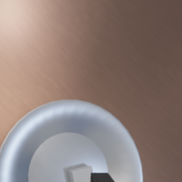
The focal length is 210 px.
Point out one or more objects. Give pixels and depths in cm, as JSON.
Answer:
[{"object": "plate", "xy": [46, 180], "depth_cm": 24.1}, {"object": "block", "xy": [81, 176], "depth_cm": 24.8}]

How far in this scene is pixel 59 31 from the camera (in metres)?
0.302

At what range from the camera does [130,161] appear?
0.927 ft

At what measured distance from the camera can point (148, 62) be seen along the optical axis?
354 mm

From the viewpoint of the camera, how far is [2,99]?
0.804 feet

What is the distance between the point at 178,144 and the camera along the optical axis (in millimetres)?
341

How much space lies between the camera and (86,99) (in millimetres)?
295
